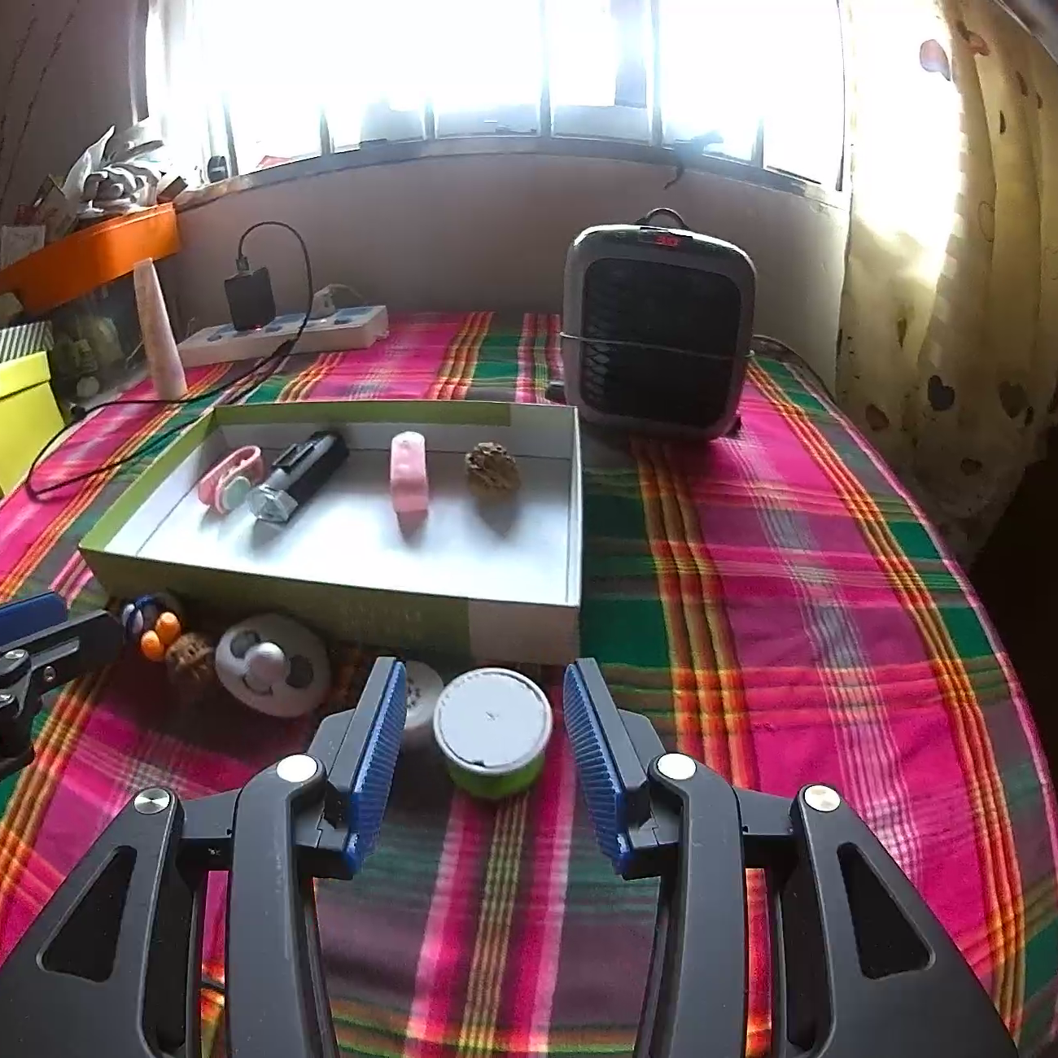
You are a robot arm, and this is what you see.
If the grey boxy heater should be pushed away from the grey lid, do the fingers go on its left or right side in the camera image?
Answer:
left
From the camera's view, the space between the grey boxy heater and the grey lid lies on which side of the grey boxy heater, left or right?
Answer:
left
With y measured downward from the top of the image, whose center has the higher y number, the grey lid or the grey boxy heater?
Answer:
the grey lid
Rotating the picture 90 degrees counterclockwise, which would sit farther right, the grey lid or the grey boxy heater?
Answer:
the grey lid
